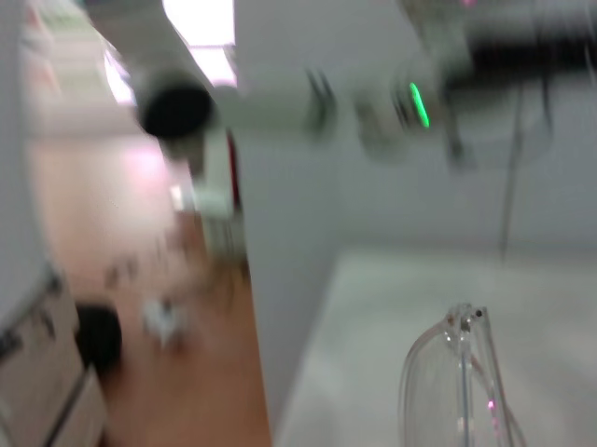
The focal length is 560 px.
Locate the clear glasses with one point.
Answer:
(458, 376)

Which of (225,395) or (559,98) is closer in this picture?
(559,98)

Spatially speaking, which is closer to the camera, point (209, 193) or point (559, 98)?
point (559, 98)

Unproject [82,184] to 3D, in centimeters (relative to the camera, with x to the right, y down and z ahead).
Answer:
(-101.3, -18.5, 259.1)

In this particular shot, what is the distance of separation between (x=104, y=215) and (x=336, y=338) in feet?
6.37

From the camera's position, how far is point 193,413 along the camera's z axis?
1361 millimetres

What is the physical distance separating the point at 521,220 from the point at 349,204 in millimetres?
217

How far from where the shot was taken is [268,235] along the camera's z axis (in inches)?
30.79

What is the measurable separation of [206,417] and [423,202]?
2.877 feet

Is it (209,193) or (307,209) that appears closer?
(307,209)

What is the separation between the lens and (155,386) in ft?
4.78

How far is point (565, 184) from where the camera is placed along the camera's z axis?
2.242 ft

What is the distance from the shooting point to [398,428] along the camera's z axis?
478 mm

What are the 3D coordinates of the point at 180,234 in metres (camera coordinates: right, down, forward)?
(-0.473, 0.034, 2.148)

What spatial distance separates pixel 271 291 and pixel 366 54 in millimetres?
365

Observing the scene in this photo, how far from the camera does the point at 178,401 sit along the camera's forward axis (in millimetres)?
1397

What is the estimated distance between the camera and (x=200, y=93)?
1.362 ft

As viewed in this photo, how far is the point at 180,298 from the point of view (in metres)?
1.80
